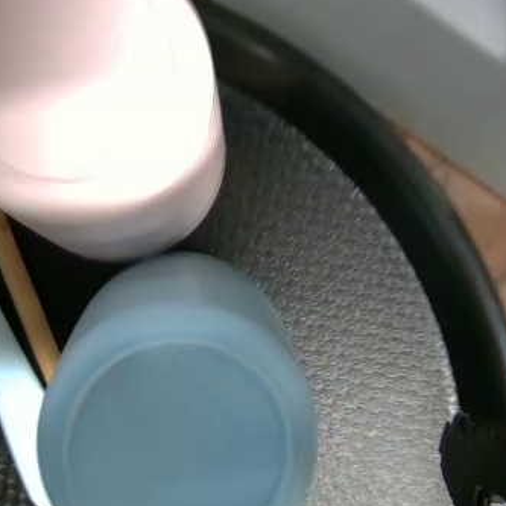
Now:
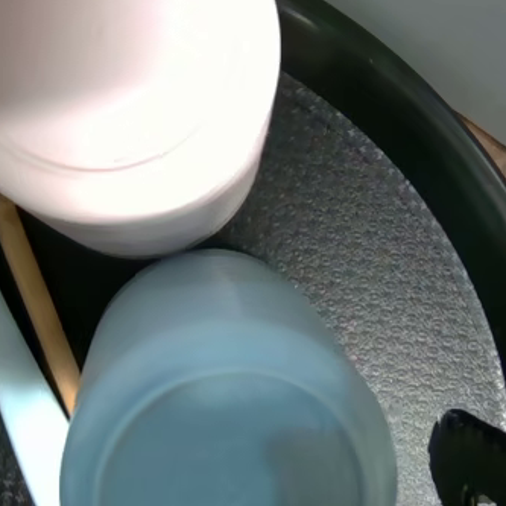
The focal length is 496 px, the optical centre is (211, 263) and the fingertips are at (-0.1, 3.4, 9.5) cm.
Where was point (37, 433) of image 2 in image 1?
[20, 402]
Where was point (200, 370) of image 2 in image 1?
[154, 339]
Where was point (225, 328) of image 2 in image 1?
[180, 309]
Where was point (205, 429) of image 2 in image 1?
[158, 386]
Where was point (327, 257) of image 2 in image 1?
[286, 258]
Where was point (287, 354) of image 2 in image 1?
[224, 328]
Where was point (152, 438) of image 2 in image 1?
[115, 392]
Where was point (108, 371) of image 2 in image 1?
[81, 340]
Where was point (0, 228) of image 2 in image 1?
out of view
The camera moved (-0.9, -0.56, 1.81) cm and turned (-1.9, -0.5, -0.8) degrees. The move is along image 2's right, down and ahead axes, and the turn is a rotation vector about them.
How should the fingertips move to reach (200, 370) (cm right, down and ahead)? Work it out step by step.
Match in image 1: (154, 339)
Lens distortion: small
Without the rotation = (154, 339) rotated by (1.9, 0.5, 0.8) degrees = (158, 321)
Shift in y = 321 - 370 = -49 px
Pixels from centre = 321 - 263 = 58 px
Depth = (focal length * move down - pixels from centre * move ahead) / shift = (496 * (-0.56) - 58 * 1.81) / (-49) = (-277.76 - 104.98) / (-49) = -382.74 / (-49) = 7.8 cm
Right of the camera = (x - centre x) * depth / focal length = (200 - 211) * 7.8 / 496 = -0.2 cm
Down from the camera = (y - centre y) * depth / focal length = (370 - 263) * 7.8 / 496 = 1.7 cm
Offset = (right, down, depth) - fingertips = (-0.2, 1.7, 7.8) - (-0.1, 3.4, 9.5) = (-0.1, -1.7, -1.7) cm
Would closing now pinch that exact spot? no
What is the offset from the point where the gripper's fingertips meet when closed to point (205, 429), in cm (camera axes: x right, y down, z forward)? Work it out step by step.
Match in image 1: (158, 386)
Lens distortion: small
Without the rotation = (158, 386) rotated by (1.9, 0.5, 0.8) degrees = (161, 368)
Shift in y = 368 - 429 = -61 px
Pixels from centre = 368 - 263 = 105 px
Depth = (focal length * move down - pixels from centre * move ahead) / shift = (496 * (-0.56) - 105 * 1.81) / (-61) = (-277.76 - 190.05) / (-61) = -467.81 / (-61) = 7.7 cm
Right of the camera = (x - centre x) * depth / focal length = (205 - 211) * 7.7 / 496 = -0.1 cm
Down from the camera = (y - centre y) * depth / focal length = (429 - 263) * 7.7 / 496 = 2.6 cm
Offset = (right, down, depth) - fingertips = (-0.1, 2.6, 7.7) - (-0.1, 3.4, 9.5) = (0.0, -0.8, -1.8) cm
Would closing now pinch that exact spot? maybe
